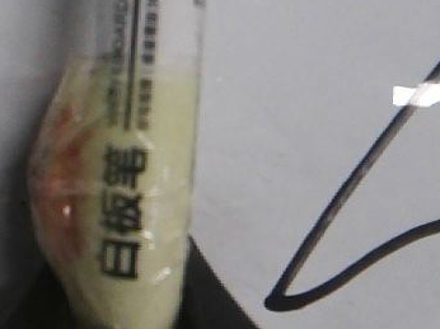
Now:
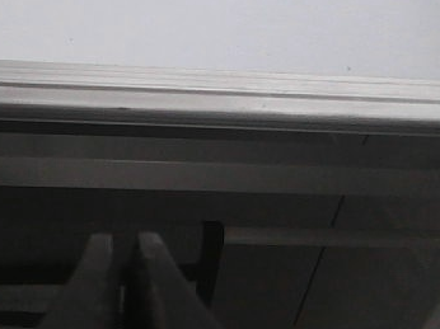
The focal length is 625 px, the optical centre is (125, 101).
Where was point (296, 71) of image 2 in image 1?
out of view
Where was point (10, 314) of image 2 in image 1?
out of view
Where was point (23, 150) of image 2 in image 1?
out of view
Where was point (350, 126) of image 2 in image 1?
out of view
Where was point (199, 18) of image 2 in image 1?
out of view
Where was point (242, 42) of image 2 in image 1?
out of view
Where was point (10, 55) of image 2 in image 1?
out of view
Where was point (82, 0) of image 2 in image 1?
out of view
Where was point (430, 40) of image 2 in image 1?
out of view
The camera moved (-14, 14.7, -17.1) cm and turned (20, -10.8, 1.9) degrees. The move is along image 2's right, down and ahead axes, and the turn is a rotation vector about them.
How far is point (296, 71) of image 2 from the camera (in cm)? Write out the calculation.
Same point in image 1: out of view, so can't triangulate
Estimated depth ~ 25.1 cm
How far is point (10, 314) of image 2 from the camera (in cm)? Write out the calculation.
Same point in image 1: out of view, so can't triangulate
Estimated depth ~ 37.8 cm
